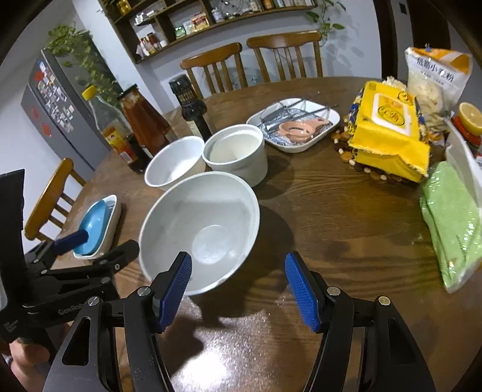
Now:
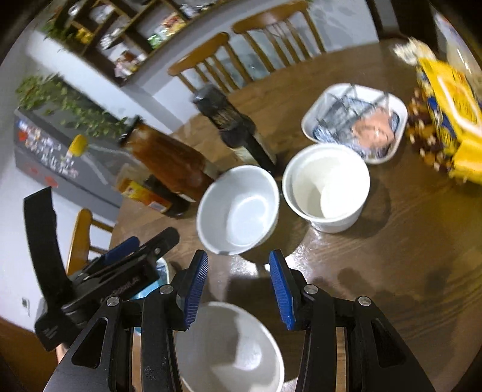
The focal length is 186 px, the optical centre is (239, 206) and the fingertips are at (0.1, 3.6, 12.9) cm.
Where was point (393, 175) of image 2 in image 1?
[305, 163]
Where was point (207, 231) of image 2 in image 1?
[151, 175]
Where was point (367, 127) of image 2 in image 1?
[295, 126]
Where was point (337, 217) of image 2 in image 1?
[226, 162]
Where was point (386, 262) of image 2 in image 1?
[275, 220]
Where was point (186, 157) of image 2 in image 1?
[158, 122]
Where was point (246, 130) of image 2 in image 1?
[199, 110]
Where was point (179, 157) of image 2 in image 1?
[153, 121]
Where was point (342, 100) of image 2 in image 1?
[287, 108]
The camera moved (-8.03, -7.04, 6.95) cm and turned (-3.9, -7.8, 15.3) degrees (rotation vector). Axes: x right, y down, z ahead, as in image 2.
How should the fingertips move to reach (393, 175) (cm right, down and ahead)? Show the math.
In image 1: (305, 163)
Lens distortion: too large to triangulate
Estimated depth ≈ 16.5 cm
Right of the camera ≈ 18.7 cm
Down from the camera ≈ -3.7 cm
Offset = (right, down, depth) − fingertips = (18.7, -3.7, 16.5) − (0.1, 3.6, 12.9) = (18.6, -7.3, 3.6) cm
Between the fingers? no
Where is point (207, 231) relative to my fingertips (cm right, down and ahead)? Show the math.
In image 1: (151, 175)
Lens distortion: small
With the camera's turn undone = (151, 175) rotated by (3.9, 7.8, -15.3) degrees = (173, 184)
Parallax in y = 184 − 231 = -47 px
Pixels from centre = 184 − 206 = -22 px
Depth = (focal length × move down − pixels from centre × move ahead) ÷ parallax = (186 × (-7.04) − (-22) × 6.95) ÷ (-47) = (-1309.44 − (-152.9)) ÷ (-47) = -1156.54 ÷ (-47) = 24.6 cm
Right of the camera = (x − centre x) × depth ÷ focal length = (207 − 239) × 24.6 ÷ 186 = -4.2 cm
Down from the camera = (y − centre y) × depth ÷ focal length = (231 − 206) × 24.6 ÷ 186 = 3.3 cm
Offset = (right, down, depth) − fingertips = (-4.2, 3.3, 24.6) − (0.1, 3.6, 12.9) = (-4.3, -0.3, 11.7) cm
Between the fingers? no
